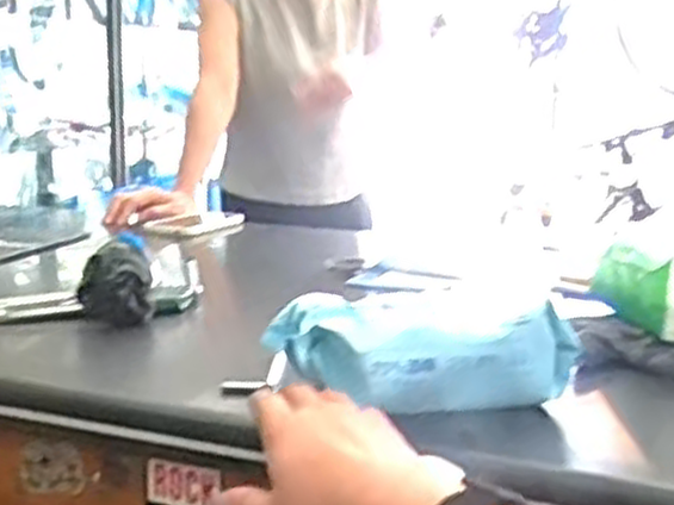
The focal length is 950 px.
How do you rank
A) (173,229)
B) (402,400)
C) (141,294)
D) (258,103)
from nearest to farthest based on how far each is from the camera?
(402,400), (141,294), (173,229), (258,103)

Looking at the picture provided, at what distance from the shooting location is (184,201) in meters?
1.531

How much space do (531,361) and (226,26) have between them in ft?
4.235

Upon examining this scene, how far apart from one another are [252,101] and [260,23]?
15.5 centimetres

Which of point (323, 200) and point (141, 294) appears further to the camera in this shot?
point (323, 200)

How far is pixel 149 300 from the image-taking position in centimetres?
86.4

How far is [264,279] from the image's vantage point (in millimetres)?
1794

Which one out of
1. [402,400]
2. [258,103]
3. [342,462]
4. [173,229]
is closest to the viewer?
[342,462]

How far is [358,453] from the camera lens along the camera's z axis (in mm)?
496

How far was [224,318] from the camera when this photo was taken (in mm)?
1599

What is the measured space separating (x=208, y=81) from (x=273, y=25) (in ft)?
0.757

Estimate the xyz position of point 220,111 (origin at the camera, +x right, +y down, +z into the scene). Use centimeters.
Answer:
(-20.9, -25.3, 169.0)

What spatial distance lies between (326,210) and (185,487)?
3.985 feet

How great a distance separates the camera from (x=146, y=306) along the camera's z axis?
2.808ft

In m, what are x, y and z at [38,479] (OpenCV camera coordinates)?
(-0.233, 0.178, 0.735)

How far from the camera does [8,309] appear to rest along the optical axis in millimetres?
877

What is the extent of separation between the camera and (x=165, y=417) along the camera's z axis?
2.202ft

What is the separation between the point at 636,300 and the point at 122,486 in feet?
1.461

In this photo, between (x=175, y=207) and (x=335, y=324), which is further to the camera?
(x=175, y=207)

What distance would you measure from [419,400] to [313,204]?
1242 millimetres

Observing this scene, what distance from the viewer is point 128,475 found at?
0.705m

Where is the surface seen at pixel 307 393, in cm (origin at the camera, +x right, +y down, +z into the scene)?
(-1.8, 8.6, 58.0)

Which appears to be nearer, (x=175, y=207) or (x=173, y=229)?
(x=173, y=229)
